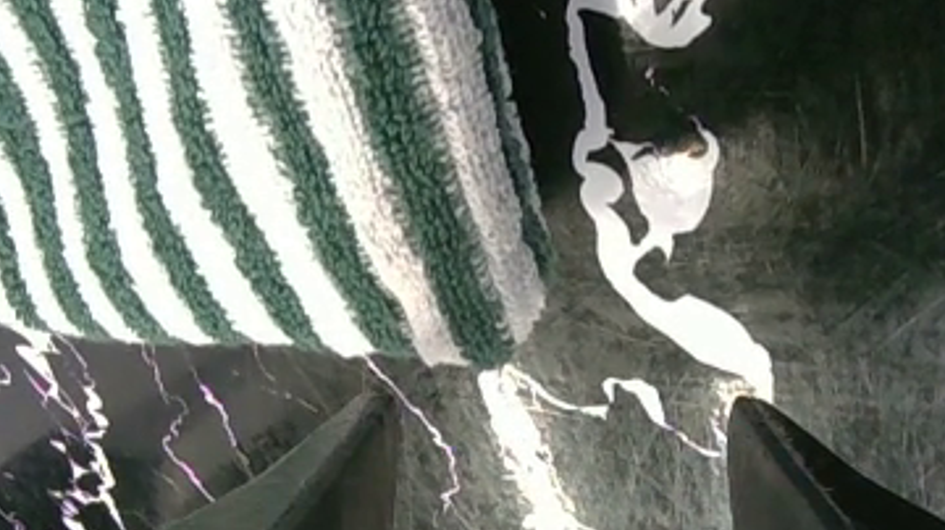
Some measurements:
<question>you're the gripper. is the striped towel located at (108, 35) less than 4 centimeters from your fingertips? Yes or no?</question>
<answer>No</answer>
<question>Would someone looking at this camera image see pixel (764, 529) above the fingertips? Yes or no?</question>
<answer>No</answer>
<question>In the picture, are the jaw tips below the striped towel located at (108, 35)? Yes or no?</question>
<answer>Yes</answer>
